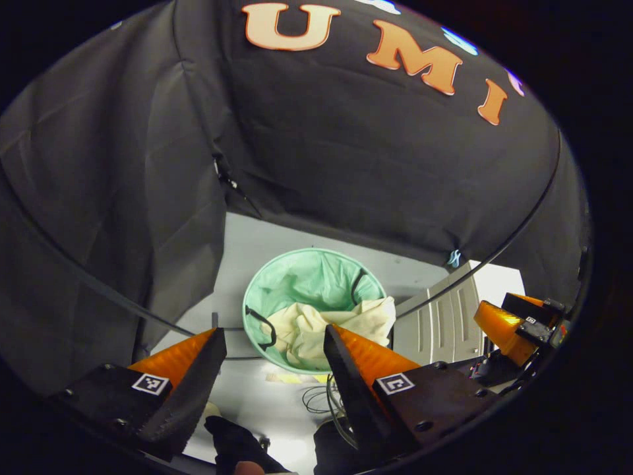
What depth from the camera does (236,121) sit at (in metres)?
0.70

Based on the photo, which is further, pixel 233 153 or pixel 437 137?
pixel 233 153

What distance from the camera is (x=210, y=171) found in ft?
2.56

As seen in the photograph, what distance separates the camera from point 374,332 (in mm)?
477

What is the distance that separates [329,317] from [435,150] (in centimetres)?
84.6

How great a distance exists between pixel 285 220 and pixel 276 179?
29.6 cm

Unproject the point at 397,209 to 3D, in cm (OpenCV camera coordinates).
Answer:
(41.6, -15.9, 101.4)

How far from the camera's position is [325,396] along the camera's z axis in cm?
62.2

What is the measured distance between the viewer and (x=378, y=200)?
0.98 meters

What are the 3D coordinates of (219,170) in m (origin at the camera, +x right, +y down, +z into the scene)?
(-0.449, -0.368, 0.878)

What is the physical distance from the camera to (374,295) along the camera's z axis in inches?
22.53

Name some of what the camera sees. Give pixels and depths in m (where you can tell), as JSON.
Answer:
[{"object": "thin dark rod", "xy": [486, 261]}, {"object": "laundry hamper", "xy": [275, 280], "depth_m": 0.595}, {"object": "pale grey cabinet", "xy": [443, 326], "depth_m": 0.606}]

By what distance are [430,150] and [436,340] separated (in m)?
0.82

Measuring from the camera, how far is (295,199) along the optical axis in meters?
1.01

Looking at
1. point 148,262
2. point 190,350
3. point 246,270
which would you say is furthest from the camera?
point 246,270

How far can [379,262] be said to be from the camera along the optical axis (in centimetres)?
121.5

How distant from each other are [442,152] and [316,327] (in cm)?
91.9

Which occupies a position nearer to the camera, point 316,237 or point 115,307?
point 115,307
